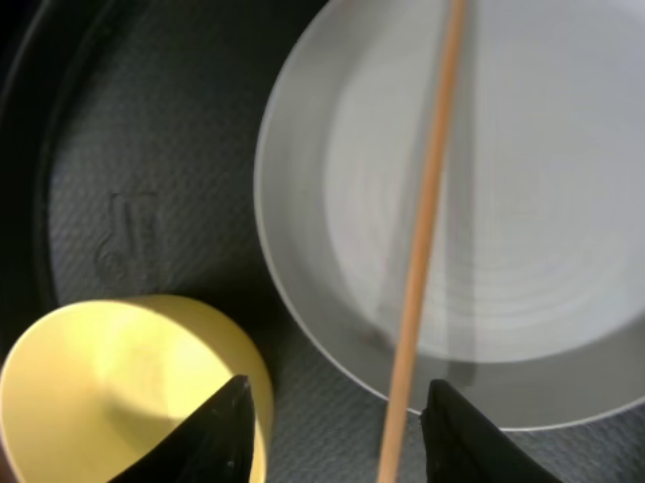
**How far apart are point (294, 91) and point (425, 176) in real space, point to point?**
Approximately 6.2 centimeters.

**How far apart are point (618, 121) and point (255, 254) in real space, point to point?**
Approximately 15.8 centimeters.

**How far apart are point (395, 305) and point (53, 175) in real space, point to point?**
Approximately 18.0 centimeters.

**Camera-to-point (425, 176) range?**
About 17.8 centimeters.

**For point (403, 212) and point (53, 175), whose distance to the camera is larger?**
Probably point (53, 175).

